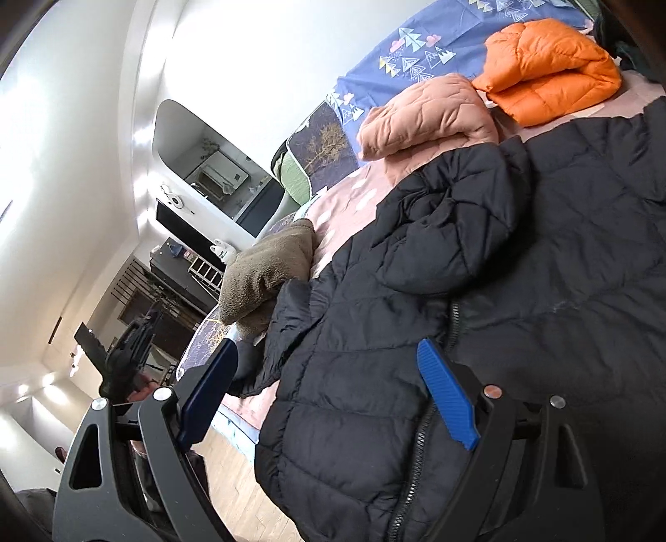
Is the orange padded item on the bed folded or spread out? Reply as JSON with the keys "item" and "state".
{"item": "orange padded item", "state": "folded"}
How far off is pixel <411, 101> from whoever took this picture, in cm? Just the number.
31.1
Find the distance between pixel <491, 293> and the camera. Use cm. Just the number.
17.2
Compute the depth of the folded peach jacket located at <429, 115> in camera coordinates. Use cm. Just the number.
29.3
How far away does pixel <209, 304> sit from the point where this was shot, in cm? Just the number.
434.5
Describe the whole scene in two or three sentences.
A tilted, wide-angle view shows a bed with a black quilted jacket spread across it, with folded pink, orange and brownish-grey items lying beyond it. Dark gripper jaws with a blue pad reach in from the bottom of the picture, and another dark gripper-like device is at the left. Behind the bed is a bright room with white walls, ceiling lights and a pale floor.
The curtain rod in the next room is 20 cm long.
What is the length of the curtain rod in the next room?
It is 20 cm long.
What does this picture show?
It shows a gripper's jaws in front of a black quilted jacket laid out on a bed, with several folded soft items nearby.
